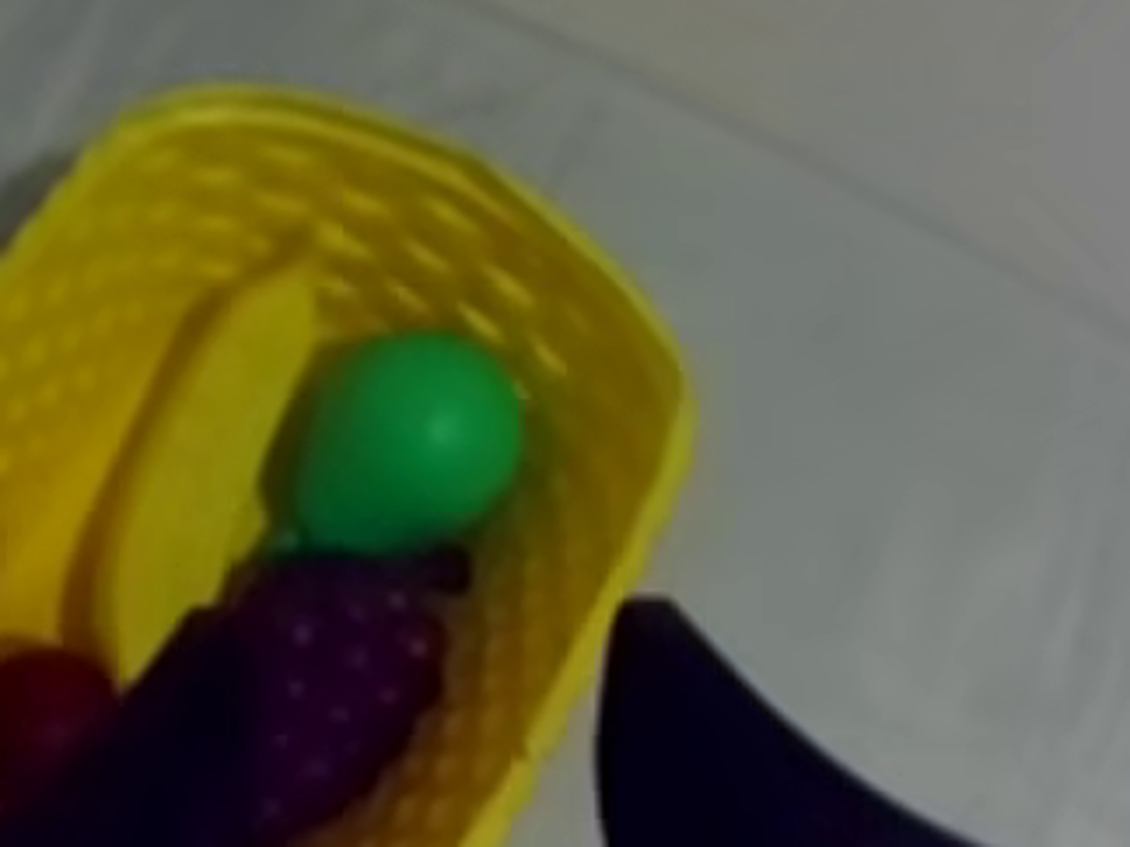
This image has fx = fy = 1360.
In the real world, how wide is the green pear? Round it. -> About 3 in, judging by the image.
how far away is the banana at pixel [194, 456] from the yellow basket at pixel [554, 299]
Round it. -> It's about 5 in.
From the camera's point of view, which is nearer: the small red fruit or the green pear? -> The closer one is the small red fruit.
